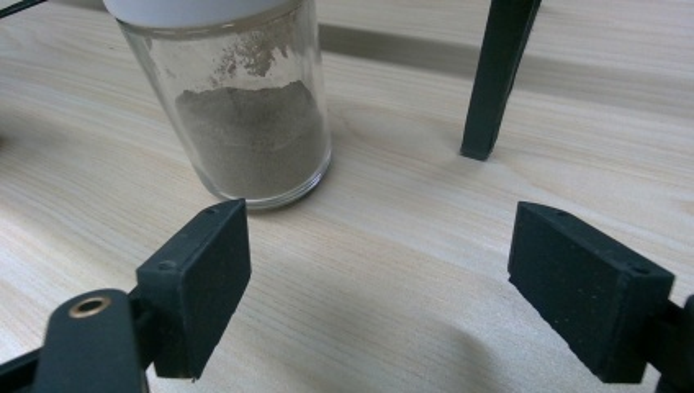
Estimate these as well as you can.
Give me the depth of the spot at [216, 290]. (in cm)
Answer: 7.6 cm
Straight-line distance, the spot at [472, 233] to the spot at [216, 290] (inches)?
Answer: 4.4 in
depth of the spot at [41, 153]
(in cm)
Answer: 22.0 cm
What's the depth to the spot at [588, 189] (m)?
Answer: 0.164 m
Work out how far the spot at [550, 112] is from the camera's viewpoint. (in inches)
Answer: 8.1 in
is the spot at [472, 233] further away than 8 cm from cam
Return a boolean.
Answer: true
